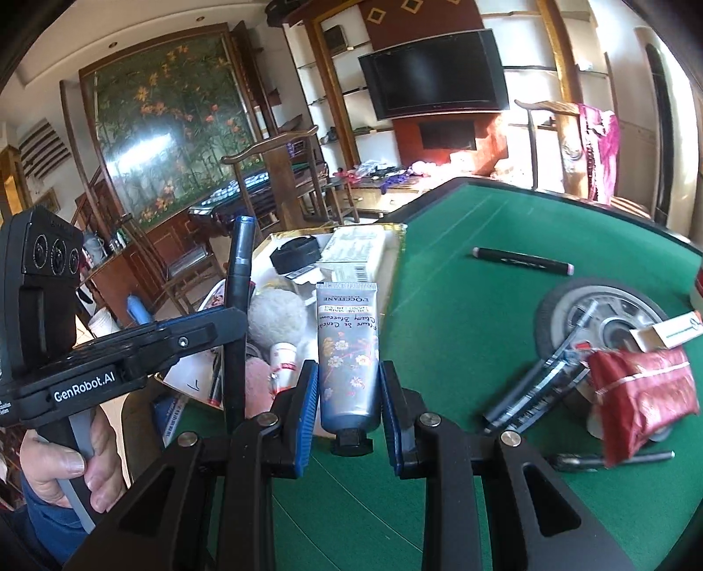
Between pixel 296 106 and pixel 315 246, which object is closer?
pixel 315 246

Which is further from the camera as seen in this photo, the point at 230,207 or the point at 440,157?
the point at 440,157

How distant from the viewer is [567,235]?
1.110 feet

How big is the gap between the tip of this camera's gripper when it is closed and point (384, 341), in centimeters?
15.3

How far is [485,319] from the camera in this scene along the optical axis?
26.3 centimetres

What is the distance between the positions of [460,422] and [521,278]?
21.1 cm

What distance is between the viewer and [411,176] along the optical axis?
88.36 inches

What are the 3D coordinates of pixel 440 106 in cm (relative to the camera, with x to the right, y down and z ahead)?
(74.5, -155.0, 168.4)

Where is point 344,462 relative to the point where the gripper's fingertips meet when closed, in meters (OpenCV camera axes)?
(-0.004, 0.091, 0.054)

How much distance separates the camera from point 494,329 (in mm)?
247

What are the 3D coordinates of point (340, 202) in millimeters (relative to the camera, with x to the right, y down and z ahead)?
(-71, -951, 2560)

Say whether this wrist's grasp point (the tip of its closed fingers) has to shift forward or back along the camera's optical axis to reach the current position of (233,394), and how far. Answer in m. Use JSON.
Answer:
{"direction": "forward", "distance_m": 0.023}

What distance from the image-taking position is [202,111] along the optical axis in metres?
2.155

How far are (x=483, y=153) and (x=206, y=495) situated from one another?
2.423 meters

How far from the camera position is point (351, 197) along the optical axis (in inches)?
95.31

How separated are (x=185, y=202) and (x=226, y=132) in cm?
94.5

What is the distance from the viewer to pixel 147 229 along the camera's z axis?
216.8 cm

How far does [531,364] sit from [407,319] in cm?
14.4

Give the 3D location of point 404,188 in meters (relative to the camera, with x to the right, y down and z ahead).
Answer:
(0.469, -0.924, 2.105)

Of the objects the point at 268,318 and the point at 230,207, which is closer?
the point at 268,318

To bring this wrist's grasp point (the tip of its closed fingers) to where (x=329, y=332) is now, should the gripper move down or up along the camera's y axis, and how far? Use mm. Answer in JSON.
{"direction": "up", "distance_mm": 20}

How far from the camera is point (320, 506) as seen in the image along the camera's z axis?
15.6 centimetres

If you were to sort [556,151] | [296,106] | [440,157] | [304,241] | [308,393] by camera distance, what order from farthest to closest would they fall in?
[296,106] > [440,157] > [556,151] > [304,241] > [308,393]

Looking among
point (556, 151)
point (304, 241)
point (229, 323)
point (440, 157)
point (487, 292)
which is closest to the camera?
point (229, 323)

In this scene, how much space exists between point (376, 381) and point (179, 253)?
2.974m

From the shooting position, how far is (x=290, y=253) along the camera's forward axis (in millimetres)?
319

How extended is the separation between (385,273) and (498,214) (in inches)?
11.21
